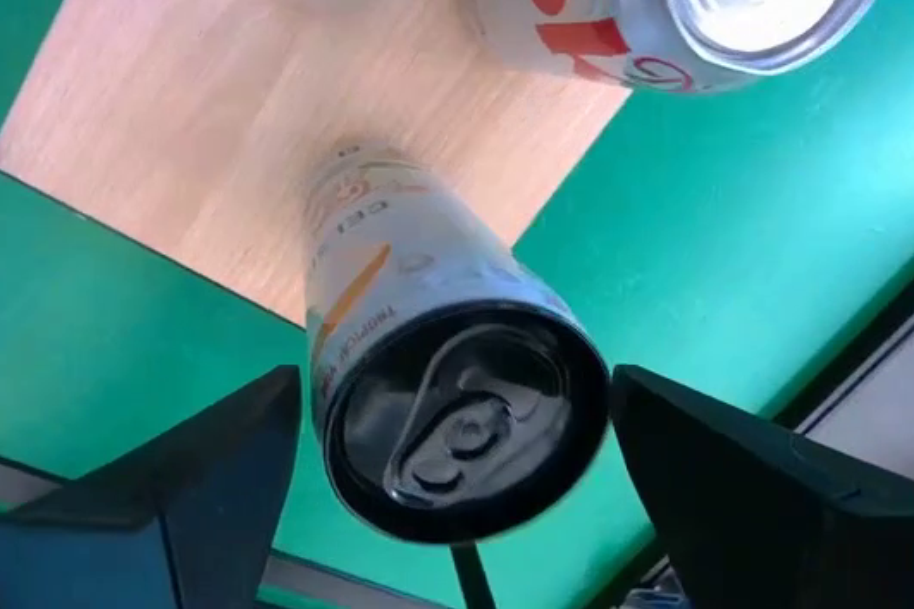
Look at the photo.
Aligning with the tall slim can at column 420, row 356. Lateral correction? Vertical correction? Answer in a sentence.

The offset is 1.0 centimetres to the left and 1.4 centimetres up.

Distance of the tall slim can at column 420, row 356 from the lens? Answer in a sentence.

The tall slim can at column 420, row 356 sits about 9.6 centimetres away.

